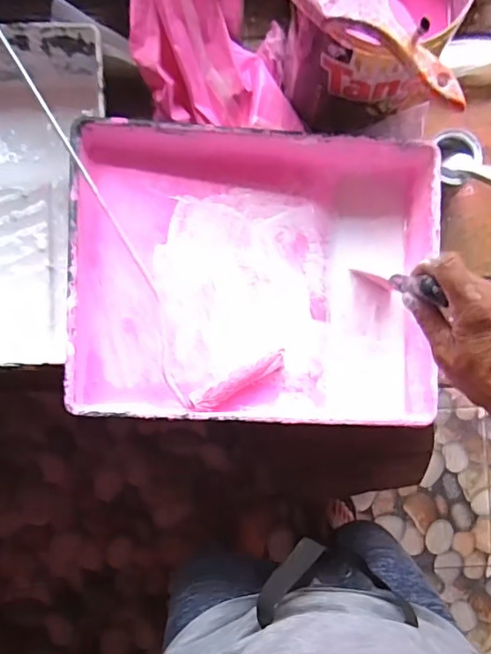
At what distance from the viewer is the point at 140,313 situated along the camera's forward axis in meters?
0.523

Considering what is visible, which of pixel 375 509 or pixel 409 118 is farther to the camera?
pixel 375 509

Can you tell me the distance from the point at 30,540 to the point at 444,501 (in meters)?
1.079

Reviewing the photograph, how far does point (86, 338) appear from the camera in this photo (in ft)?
1.688

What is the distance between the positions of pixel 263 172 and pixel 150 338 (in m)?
0.200

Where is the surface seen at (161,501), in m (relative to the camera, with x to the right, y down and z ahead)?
(-0.212, 0.448, 1.235)

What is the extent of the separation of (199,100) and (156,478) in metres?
0.908

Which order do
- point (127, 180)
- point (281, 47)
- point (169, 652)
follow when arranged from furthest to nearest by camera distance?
point (281, 47) > point (127, 180) > point (169, 652)

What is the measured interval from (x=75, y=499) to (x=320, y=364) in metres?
0.966

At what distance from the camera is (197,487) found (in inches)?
48.71

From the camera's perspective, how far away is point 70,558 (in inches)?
48.89

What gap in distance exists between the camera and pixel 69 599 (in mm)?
1214

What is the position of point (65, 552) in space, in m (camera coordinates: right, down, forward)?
(-0.469, 0.593, 1.245)

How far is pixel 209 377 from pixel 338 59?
1.006 feet

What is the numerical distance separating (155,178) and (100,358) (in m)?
0.190

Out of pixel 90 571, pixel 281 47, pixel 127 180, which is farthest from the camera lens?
pixel 90 571

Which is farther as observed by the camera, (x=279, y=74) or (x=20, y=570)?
(x=20, y=570)

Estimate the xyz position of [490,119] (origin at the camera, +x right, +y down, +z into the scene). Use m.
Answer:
(0.282, -0.225, 0.668)

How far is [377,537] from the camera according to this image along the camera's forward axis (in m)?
0.663

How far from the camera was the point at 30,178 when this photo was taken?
0.611 m

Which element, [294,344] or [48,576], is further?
[48,576]

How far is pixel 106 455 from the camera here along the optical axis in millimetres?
1272

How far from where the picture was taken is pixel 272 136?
54.6cm
